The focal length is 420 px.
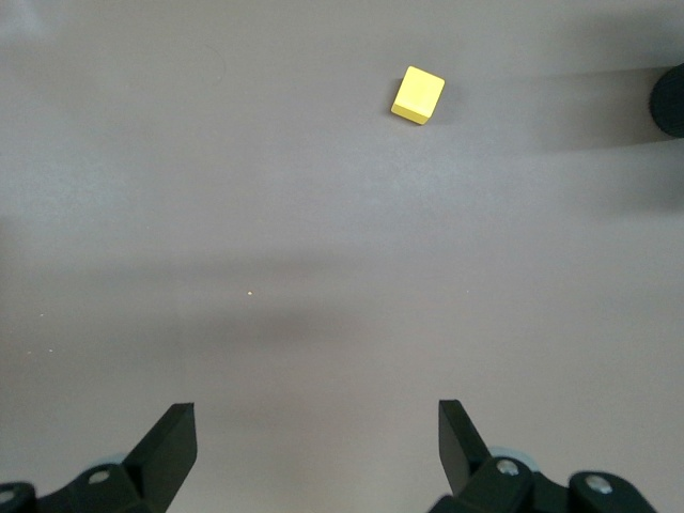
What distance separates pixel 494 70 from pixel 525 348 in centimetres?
39.4

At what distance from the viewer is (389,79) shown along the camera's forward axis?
1.836ft

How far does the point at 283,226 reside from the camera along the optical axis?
586 mm

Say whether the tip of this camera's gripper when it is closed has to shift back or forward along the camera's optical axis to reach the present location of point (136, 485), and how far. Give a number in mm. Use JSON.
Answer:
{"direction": "back", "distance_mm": 53}

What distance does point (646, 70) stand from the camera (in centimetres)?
55.0

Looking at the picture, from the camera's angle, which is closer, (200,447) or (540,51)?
(540,51)

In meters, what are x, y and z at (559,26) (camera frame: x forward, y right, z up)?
(0.546, 0.287, 0.310)

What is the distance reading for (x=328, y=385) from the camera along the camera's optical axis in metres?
0.61

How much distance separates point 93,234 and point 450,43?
568 millimetres

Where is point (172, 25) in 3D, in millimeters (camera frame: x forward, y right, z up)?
(557, -234, 317)

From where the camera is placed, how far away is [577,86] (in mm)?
554

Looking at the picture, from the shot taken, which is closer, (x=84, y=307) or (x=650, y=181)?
(x=650, y=181)

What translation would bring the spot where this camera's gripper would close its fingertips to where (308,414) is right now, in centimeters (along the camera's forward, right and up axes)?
(45.4, -4.4, -17.4)

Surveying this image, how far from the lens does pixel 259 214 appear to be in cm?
58.4

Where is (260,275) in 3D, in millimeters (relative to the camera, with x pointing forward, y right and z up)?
(595, -121, -24)

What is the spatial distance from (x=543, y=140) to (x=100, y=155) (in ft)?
2.03

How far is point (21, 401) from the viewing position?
62.7cm

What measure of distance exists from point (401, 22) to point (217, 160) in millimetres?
312

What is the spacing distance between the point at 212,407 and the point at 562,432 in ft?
1.73

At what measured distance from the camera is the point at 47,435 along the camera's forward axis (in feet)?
2.08

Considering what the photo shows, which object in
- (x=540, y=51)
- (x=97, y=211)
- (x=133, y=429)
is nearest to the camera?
(x=540, y=51)

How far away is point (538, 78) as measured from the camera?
0.56 meters

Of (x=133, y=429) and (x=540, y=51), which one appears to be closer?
(x=540, y=51)

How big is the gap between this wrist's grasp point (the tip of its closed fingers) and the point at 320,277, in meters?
0.43

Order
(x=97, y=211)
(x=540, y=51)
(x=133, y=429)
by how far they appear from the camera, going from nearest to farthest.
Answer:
(x=540, y=51)
(x=97, y=211)
(x=133, y=429)

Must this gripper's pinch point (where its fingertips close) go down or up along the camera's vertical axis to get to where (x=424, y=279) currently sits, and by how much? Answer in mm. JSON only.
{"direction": "up", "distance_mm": 29}

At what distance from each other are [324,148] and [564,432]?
21.53 inches
